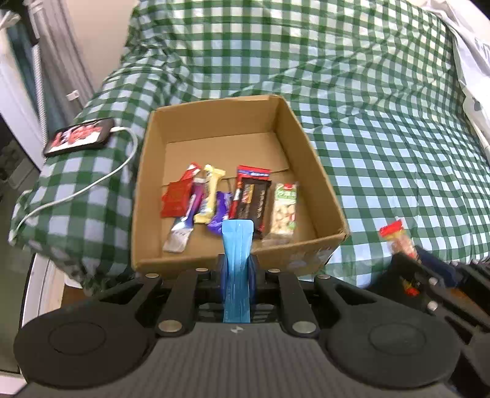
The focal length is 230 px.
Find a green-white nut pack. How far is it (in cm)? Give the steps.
Position in the image: (285, 207)
Opposite edges: (272, 210), (295, 213)
Size in pixels = √((295 − 272)² + (213 − 210)²) = 23 px
Physical size ≈ 3.9 cm
Depth = focal length × physical size / size in pixels = 230 × 3.9 / 23 = 39.0 cm
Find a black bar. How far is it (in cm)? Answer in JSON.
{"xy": [254, 204], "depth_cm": 38.2}
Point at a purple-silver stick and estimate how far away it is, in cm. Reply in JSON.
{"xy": [187, 220], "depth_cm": 38.1}
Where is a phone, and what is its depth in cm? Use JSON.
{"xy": [80, 136], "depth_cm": 33.3}
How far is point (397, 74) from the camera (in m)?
0.564
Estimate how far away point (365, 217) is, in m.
0.413
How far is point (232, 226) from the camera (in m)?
0.158
